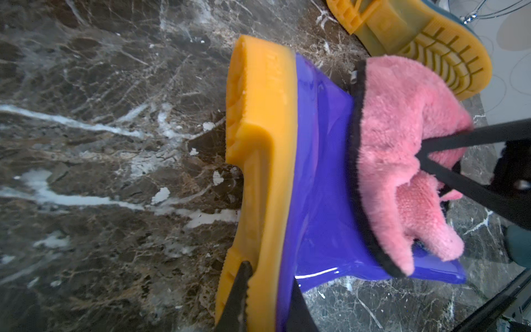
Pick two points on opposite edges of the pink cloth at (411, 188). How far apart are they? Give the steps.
True span ≈ 15.2 cm
Opposite edges: (405, 274), (421, 64)
Apparent span = √((421 - 405)² + (274 - 64)²) = 211 px
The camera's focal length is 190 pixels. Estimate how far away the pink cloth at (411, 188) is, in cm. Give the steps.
Distance from the camera = focal length × true span / apparent span = 190 × 15.2 / 211 = 13.7 cm
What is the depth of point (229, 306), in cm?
6.0
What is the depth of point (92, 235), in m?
0.106
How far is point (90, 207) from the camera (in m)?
0.108
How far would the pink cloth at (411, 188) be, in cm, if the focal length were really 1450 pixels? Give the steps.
Distance from the camera = focal length × true span / apparent span = 1450 × 15.2 / 211 = 104.5 cm
